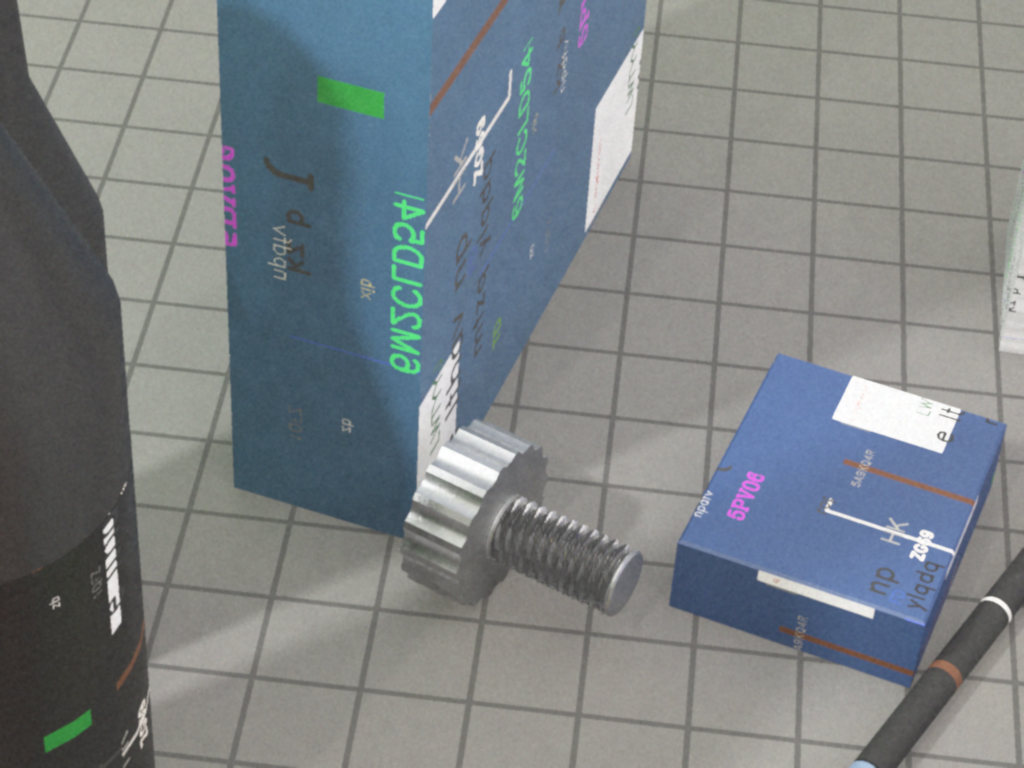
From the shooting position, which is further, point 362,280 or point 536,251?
point 536,251

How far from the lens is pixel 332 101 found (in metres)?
0.610

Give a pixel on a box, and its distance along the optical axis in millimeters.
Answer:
(838, 518), 680 millimeters

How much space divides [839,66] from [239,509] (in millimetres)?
302

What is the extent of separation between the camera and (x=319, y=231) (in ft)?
2.096

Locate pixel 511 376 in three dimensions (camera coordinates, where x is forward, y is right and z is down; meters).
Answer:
(0.756, 0.000, -0.002)

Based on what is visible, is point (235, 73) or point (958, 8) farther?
point (958, 8)

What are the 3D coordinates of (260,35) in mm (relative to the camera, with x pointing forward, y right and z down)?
(604, -61, -85)

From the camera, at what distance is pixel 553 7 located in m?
0.687

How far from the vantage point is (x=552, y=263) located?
0.771 meters

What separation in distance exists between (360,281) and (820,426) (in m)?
0.147

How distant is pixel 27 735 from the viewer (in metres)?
0.513

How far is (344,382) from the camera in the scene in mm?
671

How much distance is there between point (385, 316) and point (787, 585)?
0.424ft

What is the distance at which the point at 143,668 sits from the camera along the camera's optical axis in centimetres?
54.5

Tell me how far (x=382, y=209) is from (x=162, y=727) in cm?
14.7

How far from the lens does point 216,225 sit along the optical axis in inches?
31.60

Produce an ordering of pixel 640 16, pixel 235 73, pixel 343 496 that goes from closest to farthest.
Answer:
pixel 235 73 < pixel 343 496 < pixel 640 16
